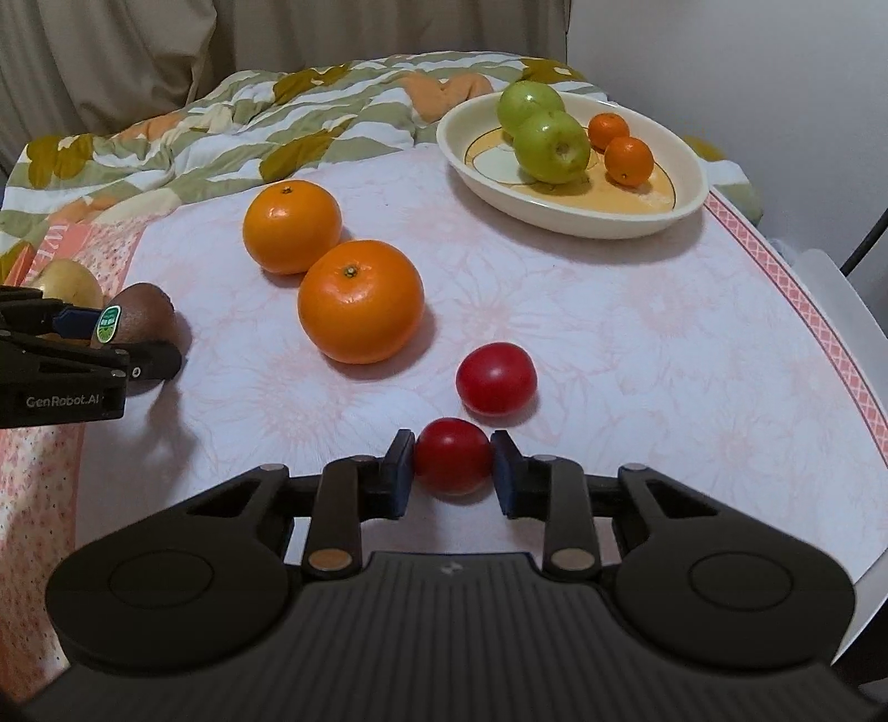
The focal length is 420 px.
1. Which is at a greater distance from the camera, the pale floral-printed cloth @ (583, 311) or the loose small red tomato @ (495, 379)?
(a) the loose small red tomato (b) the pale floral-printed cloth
(b) the pale floral-printed cloth
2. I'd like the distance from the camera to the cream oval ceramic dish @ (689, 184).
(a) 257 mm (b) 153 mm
(a) 257 mm
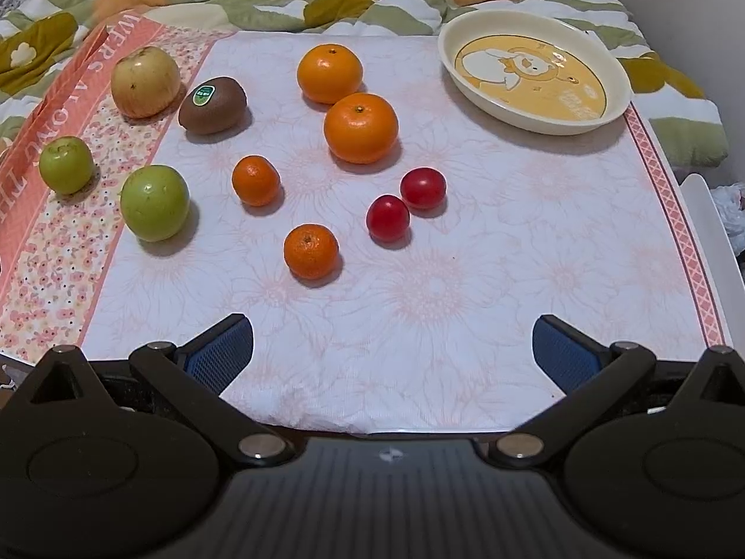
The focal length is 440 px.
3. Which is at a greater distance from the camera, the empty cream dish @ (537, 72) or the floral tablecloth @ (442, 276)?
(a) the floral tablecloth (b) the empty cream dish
(b) the empty cream dish
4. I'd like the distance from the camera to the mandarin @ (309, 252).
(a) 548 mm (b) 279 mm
(b) 279 mm
